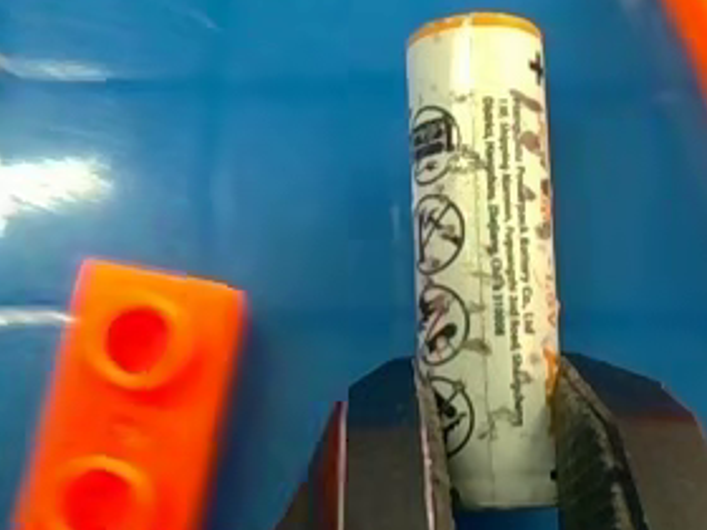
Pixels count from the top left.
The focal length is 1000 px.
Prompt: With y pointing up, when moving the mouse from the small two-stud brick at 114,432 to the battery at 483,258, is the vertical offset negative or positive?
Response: Positive.

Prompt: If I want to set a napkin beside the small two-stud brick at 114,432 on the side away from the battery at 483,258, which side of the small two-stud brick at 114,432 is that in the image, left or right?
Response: Left.

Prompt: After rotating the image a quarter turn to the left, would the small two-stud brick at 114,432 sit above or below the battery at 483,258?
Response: Below.

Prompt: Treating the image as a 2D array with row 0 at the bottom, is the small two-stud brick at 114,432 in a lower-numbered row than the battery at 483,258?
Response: Yes.

